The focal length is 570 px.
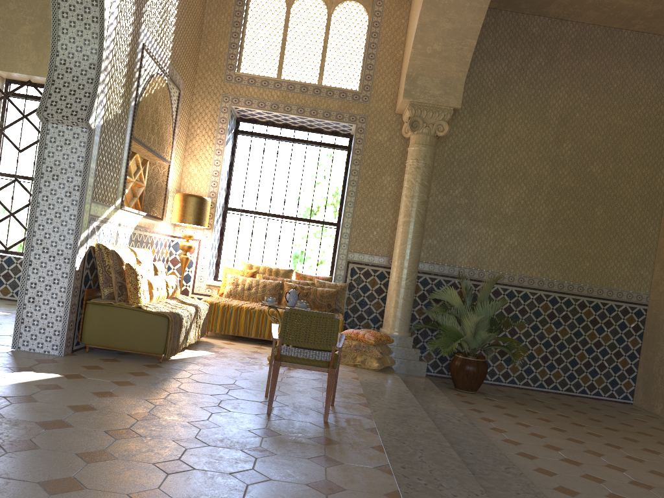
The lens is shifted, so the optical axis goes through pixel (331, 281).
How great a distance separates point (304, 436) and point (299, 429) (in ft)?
0.72

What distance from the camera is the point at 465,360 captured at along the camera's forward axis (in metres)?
11.4

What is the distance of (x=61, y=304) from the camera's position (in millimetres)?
7779

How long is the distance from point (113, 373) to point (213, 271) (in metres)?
6.45

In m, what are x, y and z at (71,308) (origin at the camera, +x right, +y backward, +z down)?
(-3.58, -7.90, 0.38)

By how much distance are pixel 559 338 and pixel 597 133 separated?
4697mm

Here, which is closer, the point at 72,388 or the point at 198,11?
the point at 72,388

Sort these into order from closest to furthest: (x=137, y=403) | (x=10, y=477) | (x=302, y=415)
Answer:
(x=10, y=477) → (x=137, y=403) → (x=302, y=415)

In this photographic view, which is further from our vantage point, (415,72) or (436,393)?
(415,72)

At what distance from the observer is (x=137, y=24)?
28.9 feet

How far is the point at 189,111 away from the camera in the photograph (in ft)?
41.3

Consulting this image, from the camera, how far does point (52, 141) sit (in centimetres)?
772

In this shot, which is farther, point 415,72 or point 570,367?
point 570,367

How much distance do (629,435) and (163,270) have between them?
28.2ft

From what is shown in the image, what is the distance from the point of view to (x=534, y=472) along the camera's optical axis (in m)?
6.89

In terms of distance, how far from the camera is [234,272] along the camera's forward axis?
12.4 metres

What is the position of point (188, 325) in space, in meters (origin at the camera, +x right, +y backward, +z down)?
(-2.30, -9.21, 0.72)

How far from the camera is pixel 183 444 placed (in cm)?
501

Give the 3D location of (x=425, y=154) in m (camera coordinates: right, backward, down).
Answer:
(1.95, -11.92, -2.64)

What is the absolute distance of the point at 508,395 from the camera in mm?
11987

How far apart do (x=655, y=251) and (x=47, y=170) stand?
12.4 metres

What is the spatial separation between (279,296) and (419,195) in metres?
3.62

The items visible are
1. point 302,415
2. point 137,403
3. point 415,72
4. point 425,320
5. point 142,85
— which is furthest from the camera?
point 425,320
